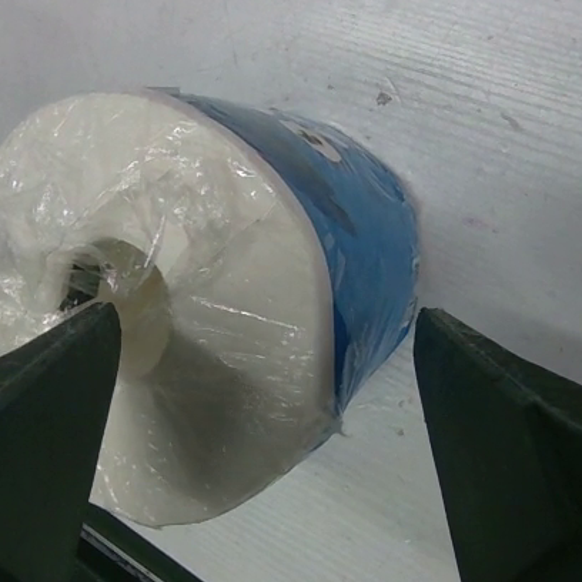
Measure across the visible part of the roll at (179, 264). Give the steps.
Physical size ≈ 9.9 cm
Opposite edges: (43, 108), (328, 434)
Size in pixels = √((328 − 43)² + (434 − 108)²) = 433 px
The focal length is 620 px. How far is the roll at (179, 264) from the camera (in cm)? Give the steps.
Distance from the camera = focal length × physical size ÷ size in pixels = 620 × 9.9 ÷ 433 = 14.2 cm
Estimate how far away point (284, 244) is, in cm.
12.7
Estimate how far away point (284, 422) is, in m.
0.131
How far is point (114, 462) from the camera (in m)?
0.152
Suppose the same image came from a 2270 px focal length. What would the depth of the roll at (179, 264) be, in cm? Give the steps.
Distance from the camera = focal length × physical size ÷ size in pixels = 2270 × 9.9 ÷ 433 = 51.9 cm
